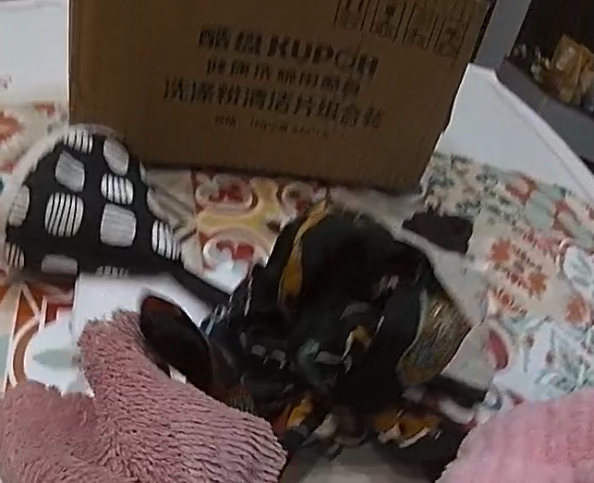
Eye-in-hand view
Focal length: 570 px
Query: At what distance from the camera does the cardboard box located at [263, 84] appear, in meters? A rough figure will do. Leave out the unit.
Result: 0.32
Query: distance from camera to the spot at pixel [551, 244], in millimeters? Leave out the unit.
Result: 437
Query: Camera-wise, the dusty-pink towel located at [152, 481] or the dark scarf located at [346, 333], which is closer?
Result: dusty-pink towel
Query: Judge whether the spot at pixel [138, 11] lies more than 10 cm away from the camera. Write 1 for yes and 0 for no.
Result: 1
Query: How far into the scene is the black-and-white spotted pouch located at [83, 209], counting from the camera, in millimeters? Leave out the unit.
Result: 237
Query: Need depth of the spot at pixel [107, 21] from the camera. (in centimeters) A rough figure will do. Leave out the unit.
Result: 27
